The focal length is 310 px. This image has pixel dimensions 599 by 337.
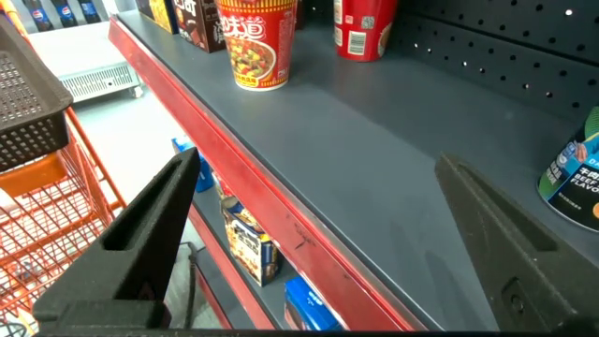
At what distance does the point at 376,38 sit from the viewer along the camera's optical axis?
1.461ft

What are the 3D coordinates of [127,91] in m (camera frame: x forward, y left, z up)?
(1.911, 1.081, 0.482)

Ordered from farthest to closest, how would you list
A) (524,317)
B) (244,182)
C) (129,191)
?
(129,191)
(244,182)
(524,317)

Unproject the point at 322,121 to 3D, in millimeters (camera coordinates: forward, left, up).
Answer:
(343, -26, 52)

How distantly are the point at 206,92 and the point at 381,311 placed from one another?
316 mm

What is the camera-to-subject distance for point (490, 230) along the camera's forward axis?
3.46 inches

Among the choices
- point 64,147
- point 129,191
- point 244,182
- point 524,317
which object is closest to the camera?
point 524,317

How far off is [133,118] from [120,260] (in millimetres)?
1906

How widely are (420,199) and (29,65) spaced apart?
63.4cm

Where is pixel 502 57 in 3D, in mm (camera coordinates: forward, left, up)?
(382, -255, 139)

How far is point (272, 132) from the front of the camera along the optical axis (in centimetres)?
32.7

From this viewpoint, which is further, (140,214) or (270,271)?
(270,271)

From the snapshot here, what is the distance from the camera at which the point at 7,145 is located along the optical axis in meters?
0.425

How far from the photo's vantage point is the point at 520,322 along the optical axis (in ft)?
0.251

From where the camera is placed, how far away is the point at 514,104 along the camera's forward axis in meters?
0.371

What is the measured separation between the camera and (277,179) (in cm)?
28.3

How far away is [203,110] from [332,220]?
0.209 metres

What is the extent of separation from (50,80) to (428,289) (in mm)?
592

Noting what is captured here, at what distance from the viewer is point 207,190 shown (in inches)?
31.27

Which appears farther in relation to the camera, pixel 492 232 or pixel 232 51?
pixel 232 51

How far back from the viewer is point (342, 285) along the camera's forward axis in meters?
0.230

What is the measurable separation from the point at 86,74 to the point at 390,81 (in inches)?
72.68

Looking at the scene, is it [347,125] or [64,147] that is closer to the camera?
[347,125]
